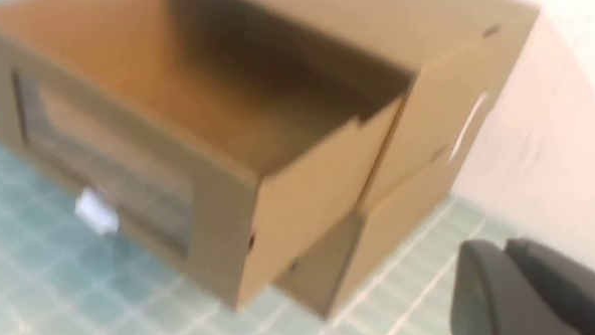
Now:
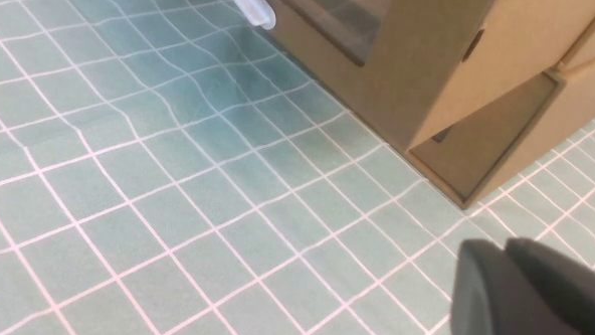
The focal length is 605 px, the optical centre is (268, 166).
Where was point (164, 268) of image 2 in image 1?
out of view
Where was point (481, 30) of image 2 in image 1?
[252, 233]
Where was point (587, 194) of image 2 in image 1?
[433, 281]
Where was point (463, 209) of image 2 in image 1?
[325, 321]
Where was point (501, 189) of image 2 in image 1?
[356, 294]
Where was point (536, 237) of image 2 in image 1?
[389, 334]
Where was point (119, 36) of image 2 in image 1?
out of view
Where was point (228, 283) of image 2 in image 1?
out of view
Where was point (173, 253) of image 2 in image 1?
out of view
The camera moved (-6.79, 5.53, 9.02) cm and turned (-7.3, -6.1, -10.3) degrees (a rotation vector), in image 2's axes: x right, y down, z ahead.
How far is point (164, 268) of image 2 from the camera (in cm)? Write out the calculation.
Same point in image 1: out of view, so can't triangulate
Estimated depth ≈ 38.8 cm
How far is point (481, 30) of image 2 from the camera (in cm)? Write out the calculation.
Same point in image 1: (252, 233)
Lens distortion: small
With the camera's turn undone = (252, 233) rotated by (7.3, 6.1, 10.3) degrees = (311, 158)
Disparity in x = 311 − 481 = -170 px
Pixels from centre = 311 − 268 = 43 px
Depth = (focal length × move right − pixels from centre × move ahead) ÷ disparity = (605 × (-6.79) − 43 × 9.02) ÷ (-170) = (-4107.95 − 387.86) ÷ (-170) = -4495.81 ÷ (-170) = 26.4 cm
